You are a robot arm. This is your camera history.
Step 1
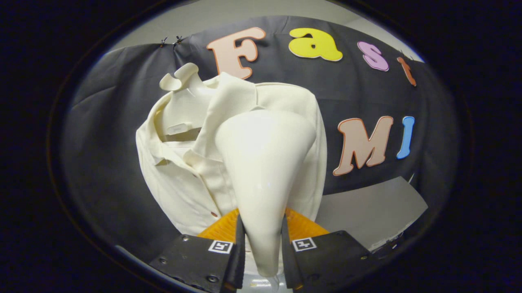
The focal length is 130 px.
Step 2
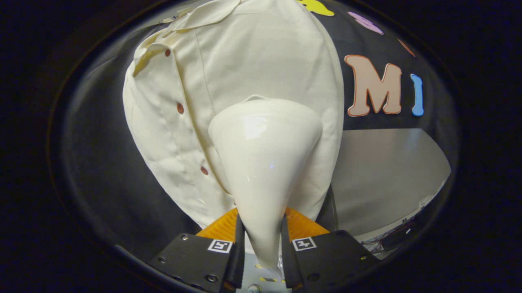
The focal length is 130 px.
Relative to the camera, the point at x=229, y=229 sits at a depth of 88 mm.
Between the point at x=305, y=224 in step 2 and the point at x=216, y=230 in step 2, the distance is 75 mm.
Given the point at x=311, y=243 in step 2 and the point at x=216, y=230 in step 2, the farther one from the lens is the point at x=216, y=230 in step 2.
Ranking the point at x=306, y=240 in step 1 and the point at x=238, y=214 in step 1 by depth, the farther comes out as the point at x=238, y=214 in step 1.
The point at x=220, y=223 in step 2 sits 94 mm from the camera.
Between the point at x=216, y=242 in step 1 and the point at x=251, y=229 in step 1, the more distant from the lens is the point at x=251, y=229 in step 1.
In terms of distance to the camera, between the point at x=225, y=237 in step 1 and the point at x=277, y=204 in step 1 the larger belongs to the point at x=277, y=204 in step 1.
